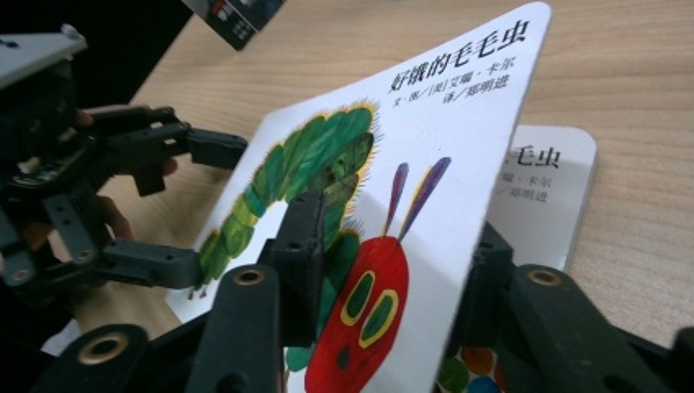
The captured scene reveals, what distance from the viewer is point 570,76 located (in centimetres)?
14.2

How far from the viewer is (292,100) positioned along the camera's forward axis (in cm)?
25.2

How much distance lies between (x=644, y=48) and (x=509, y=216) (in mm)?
80

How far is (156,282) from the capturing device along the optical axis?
0.553 ft

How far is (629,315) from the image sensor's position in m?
0.100

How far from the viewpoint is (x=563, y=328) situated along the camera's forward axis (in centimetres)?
5.6

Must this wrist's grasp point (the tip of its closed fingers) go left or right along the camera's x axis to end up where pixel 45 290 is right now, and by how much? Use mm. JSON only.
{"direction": "left", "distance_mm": 138}

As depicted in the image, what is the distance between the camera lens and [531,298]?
63mm

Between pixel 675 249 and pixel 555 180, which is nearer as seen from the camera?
pixel 675 249

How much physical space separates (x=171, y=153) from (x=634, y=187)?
23.4 centimetres

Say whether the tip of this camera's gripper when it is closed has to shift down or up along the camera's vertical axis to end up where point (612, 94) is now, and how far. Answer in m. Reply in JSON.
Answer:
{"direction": "up", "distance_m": 0.044}

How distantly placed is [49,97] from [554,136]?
236mm

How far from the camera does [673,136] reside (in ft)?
0.371

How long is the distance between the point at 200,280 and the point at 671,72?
21.9 cm

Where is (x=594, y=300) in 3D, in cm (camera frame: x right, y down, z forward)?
(7.4, 3.1, 10.6)

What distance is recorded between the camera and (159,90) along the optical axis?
1.441 ft

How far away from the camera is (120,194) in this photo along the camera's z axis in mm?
368

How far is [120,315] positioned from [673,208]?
1.047 ft

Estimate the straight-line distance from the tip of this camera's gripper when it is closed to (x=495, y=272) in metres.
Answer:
0.046

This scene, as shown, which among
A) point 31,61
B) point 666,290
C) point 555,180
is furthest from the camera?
point 31,61

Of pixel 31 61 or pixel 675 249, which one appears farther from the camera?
pixel 31 61

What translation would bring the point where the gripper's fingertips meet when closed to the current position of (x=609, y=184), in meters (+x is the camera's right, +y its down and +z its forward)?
(0.078, -0.011, 0.005)

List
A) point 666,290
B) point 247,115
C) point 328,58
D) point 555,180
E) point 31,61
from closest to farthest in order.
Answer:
point 666,290
point 555,180
point 31,61
point 328,58
point 247,115

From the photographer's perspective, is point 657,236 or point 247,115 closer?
point 657,236

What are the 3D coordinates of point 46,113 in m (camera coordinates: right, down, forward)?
(-0.153, -0.042, 0.180)

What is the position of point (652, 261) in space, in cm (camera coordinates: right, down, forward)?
(8.9, 1.9, 10.2)

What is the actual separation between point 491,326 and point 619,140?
0.293ft
